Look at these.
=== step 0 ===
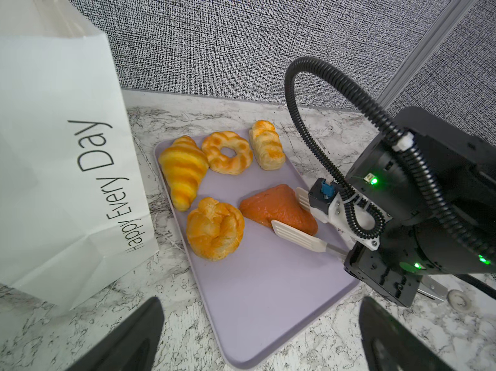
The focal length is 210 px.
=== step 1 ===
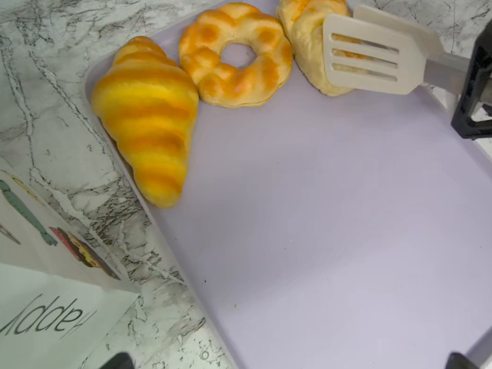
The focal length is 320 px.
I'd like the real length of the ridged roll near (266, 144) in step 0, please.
~111 millimetres
